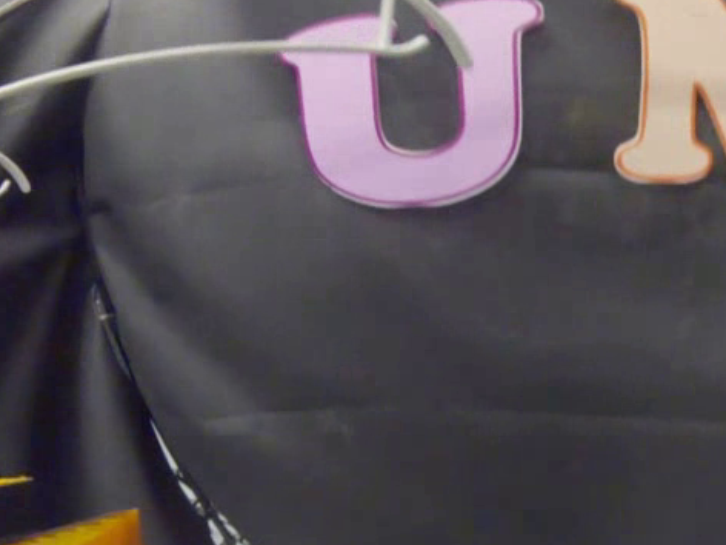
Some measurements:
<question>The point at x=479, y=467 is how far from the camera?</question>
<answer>approx. 61.2 cm</answer>
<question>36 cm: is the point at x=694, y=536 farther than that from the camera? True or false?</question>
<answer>true</answer>
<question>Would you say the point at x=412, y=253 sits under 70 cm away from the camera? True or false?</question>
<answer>true</answer>
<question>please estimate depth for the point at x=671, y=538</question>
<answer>approx. 57.3 cm</answer>
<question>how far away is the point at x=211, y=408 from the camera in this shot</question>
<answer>approx. 64.0 cm</answer>
